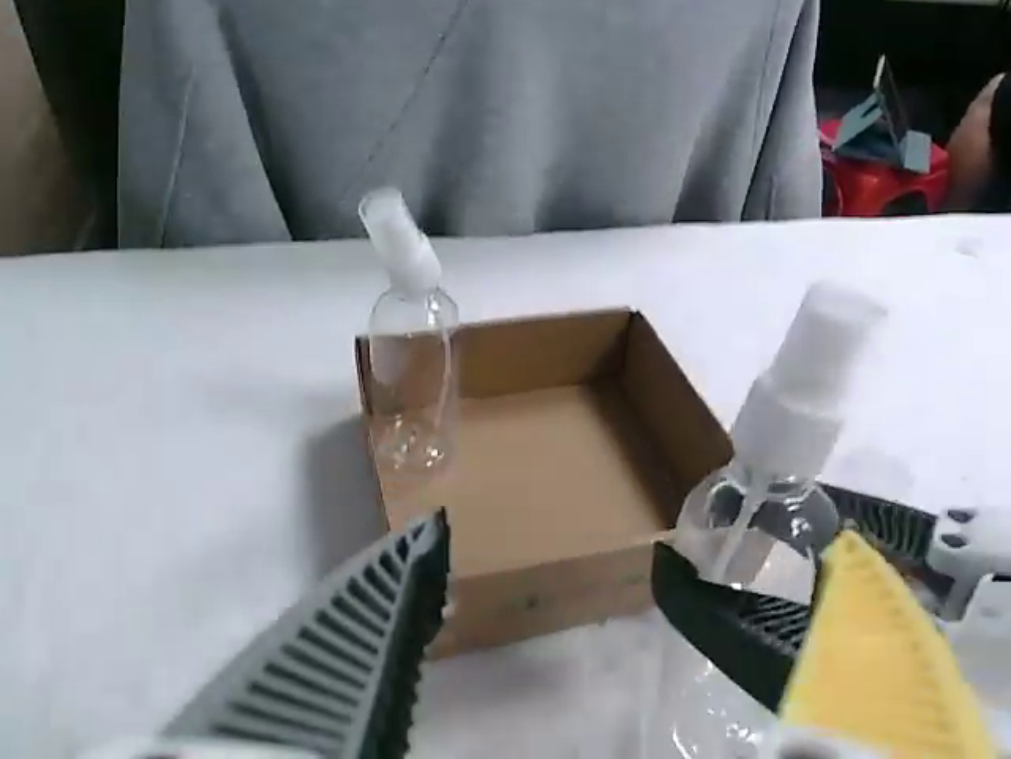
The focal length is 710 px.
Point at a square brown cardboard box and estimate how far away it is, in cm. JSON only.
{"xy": [588, 438], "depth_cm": 40.5}
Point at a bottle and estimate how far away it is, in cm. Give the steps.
Position in the image: (416, 320)
Edges: (368, 332), (457, 327)
Apparent span = √((457 − 368)² + (332 − 327)²) = 89 px
True span ≈ 4.0 cm
Distance from the camera = focal length × true span / apparent span = 710 × 4.0 / 89 = 31.9 cm
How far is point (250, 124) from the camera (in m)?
0.492
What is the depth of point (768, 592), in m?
0.183
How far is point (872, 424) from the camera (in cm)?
43.0
